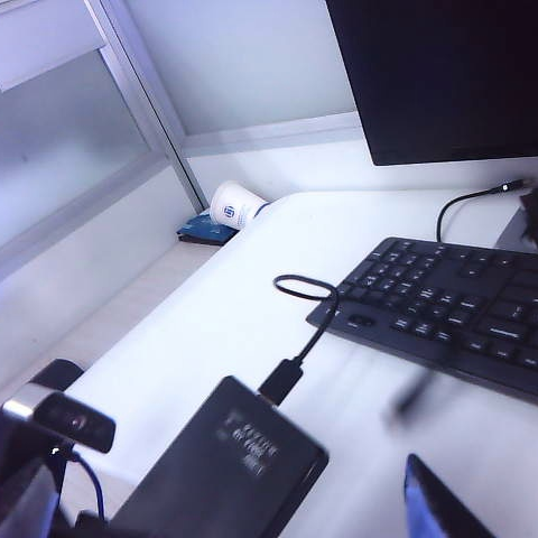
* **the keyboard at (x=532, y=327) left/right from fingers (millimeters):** 184 right
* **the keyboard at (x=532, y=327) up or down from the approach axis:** down
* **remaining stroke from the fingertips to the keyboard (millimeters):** 229
